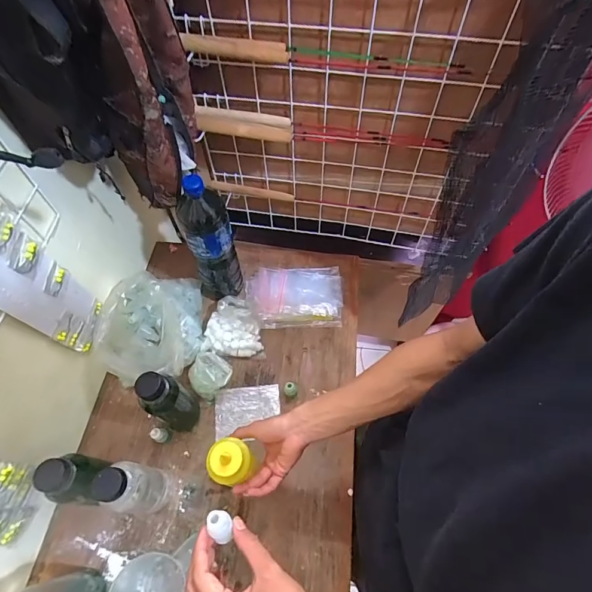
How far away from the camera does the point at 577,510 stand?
0.210 metres

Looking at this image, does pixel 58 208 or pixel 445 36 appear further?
pixel 58 208

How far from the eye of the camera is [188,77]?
52.0 cm

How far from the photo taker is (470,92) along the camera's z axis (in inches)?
22.06

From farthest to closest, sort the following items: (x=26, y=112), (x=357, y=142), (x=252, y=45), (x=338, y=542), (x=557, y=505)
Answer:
(x=357, y=142), (x=338, y=542), (x=252, y=45), (x=26, y=112), (x=557, y=505)

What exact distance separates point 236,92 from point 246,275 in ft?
1.201

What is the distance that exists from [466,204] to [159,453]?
745 mm

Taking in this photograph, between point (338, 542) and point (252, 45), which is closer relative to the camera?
point (252, 45)

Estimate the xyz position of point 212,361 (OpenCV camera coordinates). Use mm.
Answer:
(-160, 126, 711)

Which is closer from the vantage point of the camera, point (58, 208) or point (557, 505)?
point (557, 505)

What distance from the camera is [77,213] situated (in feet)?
2.034

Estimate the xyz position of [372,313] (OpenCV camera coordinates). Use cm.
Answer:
(26.7, 6.1, 128.6)

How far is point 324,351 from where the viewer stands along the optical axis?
0.760 m

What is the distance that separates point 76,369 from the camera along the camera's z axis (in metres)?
0.665

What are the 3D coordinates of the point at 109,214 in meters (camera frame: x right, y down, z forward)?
(-0.353, -0.154, 0.702)

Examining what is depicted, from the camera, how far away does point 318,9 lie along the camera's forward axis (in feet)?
1.695

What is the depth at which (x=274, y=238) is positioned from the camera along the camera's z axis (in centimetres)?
95.5

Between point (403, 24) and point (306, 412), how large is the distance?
0.573 metres

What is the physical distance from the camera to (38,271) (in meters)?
0.509

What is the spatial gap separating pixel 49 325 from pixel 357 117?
59.4cm

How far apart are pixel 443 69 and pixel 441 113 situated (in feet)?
0.236

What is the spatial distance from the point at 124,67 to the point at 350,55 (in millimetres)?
303

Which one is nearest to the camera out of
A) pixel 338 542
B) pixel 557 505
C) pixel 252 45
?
pixel 557 505
